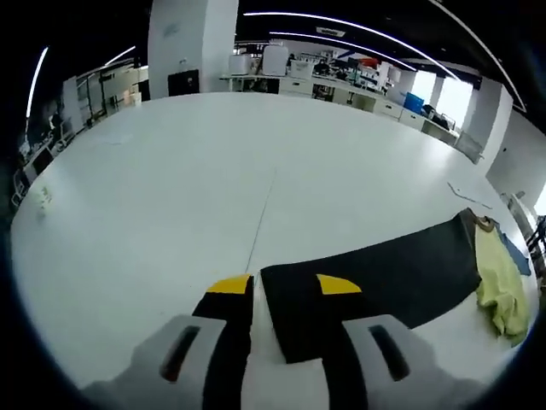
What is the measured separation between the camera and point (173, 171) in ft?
0.90

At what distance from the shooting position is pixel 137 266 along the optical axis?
13.9cm

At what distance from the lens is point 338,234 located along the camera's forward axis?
204mm

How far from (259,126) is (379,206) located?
1.182 feet

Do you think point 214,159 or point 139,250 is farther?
point 214,159

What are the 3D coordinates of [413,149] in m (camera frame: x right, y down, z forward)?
(0.454, -0.176, 0.478)

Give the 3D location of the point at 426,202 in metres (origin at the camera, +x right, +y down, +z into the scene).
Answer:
(0.294, 0.002, 0.276)

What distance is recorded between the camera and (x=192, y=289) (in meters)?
0.14

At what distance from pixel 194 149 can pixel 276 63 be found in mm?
1904

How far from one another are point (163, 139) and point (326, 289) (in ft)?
1.62

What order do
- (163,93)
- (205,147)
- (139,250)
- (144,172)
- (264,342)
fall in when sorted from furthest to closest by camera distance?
(163,93) > (205,147) > (144,172) > (139,250) > (264,342)

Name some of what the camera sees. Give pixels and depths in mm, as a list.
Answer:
- dark sleeve (375, 282): 151 mm

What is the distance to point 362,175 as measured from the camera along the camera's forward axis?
31.4 cm

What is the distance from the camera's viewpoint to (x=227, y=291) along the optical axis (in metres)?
0.09

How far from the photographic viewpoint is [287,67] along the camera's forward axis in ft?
5.42

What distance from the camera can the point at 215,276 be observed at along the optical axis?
5.97 inches

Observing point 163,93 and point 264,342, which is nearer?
point 264,342

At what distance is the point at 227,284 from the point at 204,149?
0.31 meters
